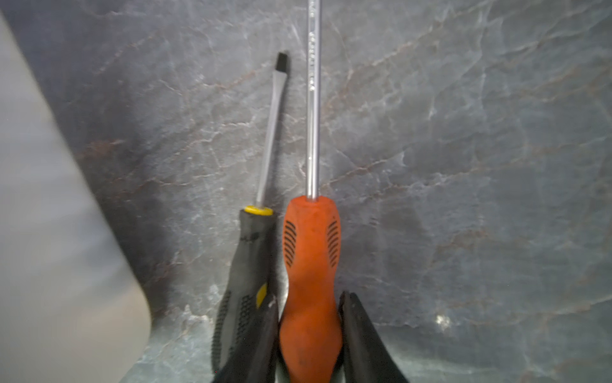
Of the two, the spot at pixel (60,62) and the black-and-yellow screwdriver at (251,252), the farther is the spot at pixel (60,62).
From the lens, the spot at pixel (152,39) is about 13.4 centimeters away.
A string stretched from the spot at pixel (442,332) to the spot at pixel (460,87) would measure 10.0 centimeters.
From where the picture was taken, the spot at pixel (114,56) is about 14.3 centimeters away.
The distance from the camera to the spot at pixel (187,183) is 13.1 centimeters.
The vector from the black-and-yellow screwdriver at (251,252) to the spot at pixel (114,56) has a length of 15.6 centimeters.
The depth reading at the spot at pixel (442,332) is 9.6 centimeters.
